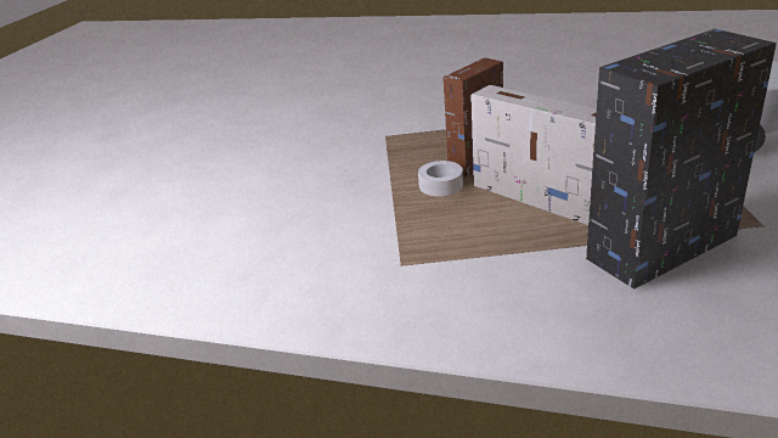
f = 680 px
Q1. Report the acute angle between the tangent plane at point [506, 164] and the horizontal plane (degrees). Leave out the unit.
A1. 90

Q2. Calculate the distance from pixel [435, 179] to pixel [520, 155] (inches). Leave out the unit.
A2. 4.0

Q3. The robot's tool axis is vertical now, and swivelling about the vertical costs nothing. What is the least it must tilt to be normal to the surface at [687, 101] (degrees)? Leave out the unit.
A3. 90

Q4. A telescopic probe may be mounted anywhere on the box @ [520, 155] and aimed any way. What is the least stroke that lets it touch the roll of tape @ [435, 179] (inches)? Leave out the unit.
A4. 0.5

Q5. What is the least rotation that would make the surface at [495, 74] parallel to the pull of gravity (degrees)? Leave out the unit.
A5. 0

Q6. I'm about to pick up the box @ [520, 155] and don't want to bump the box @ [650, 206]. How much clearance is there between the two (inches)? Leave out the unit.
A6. 1.4

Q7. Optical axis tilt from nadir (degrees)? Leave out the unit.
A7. 59

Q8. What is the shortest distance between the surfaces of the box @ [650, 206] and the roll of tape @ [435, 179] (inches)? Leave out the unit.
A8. 7.2

